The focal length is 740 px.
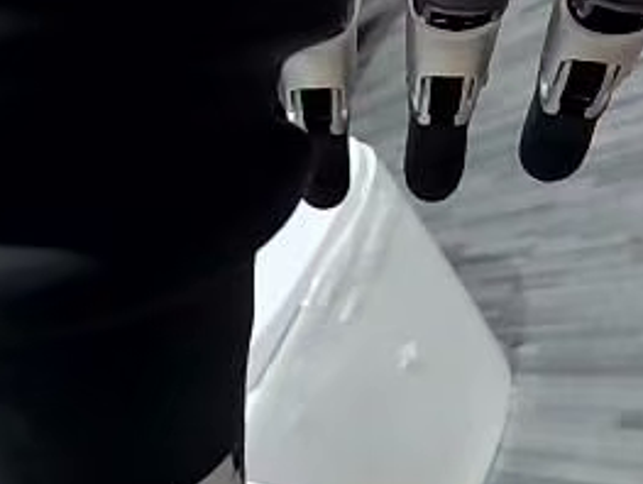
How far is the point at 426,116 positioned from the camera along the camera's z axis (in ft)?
0.560

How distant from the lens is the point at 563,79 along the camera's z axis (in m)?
0.144

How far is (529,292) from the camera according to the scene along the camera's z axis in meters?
1.210

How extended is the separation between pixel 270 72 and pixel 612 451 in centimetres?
93.8

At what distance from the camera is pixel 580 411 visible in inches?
37.72

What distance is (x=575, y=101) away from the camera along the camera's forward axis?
0.147 m

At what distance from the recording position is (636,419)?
2.896ft

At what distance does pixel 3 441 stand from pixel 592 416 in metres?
0.981

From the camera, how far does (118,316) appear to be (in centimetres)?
5.7

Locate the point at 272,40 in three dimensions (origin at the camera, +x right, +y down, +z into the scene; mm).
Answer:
(-4, -15, 58)

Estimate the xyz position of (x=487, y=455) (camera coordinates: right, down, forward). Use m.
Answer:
(0.233, 0.297, 0.990)

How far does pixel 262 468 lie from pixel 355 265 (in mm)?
280

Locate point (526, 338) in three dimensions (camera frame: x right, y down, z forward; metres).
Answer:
(0.322, 0.151, 1.137)

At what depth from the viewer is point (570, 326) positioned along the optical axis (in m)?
1.082

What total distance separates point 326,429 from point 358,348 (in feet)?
0.362

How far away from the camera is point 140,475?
65mm
